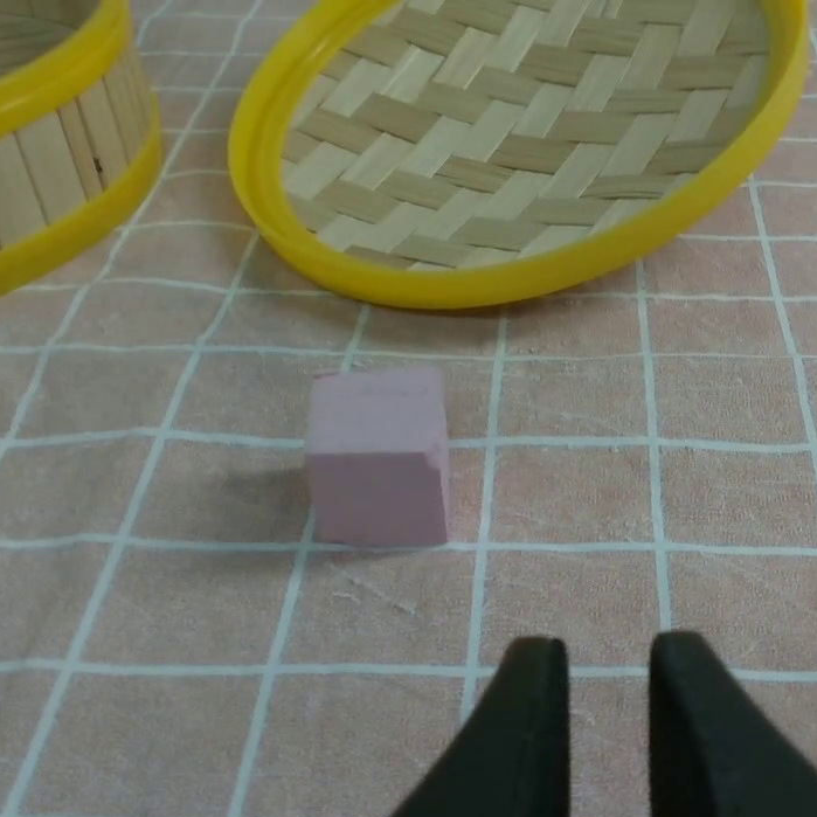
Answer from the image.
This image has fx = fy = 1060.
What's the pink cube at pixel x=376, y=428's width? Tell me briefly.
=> To fit around the pink cube at pixel x=376, y=428, the fingers should spread 0.036m.
